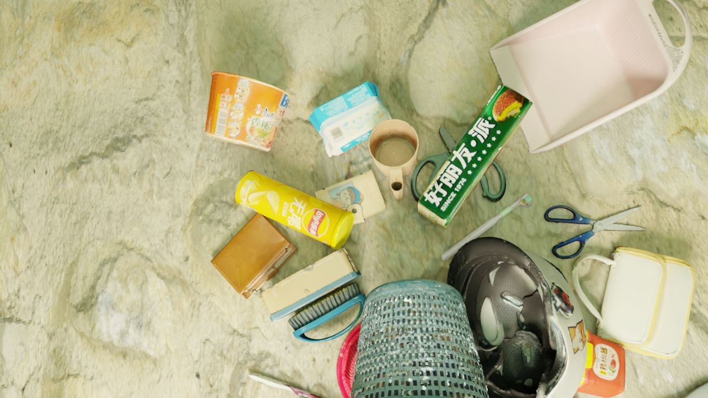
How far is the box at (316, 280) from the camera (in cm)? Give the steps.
Edge pixels: (266, 308), (353, 261)
Real size: about 17.3 cm
Apparent size = sqrt((353 - 266)^2 + (308 - 261)^2) = 99 px
Focal length: about 510 px
Distance from the camera = focal length * real size / apparent size = 510 * 17.3 / 99 = 89.1 cm
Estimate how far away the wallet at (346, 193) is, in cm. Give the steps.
Edge pixels: (316, 196), (373, 173)
Real size: about 11.4 cm
Apparent size = sqrt((373 - 316)^2 + (196 - 173)^2) = 61 px
Distance from the camera = focal length * real size / apparent size = 510 * 11.4 / 61 = 95.3 cm
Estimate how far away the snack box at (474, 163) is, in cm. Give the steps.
Edge pixels: (517, 93), (427, 219)
Real size: about 25.9 cm
Apparent size = sqrt((517 - 427)^2 + (219 - 93)^2) = 155 px
Distance from the camera = focal length * real size / apparent size = 510 * 25.9 / 155 = 85.2 cm
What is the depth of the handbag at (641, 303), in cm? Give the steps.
Edge pixels: (573, 285), (694, 285)
Real size: about 19.8 cm
Apparent size = 694 - 573 = 121 px
Distance from the camera = focal length * real size / apparent size = 510 * 19.8 / 121 = 83.5 cm
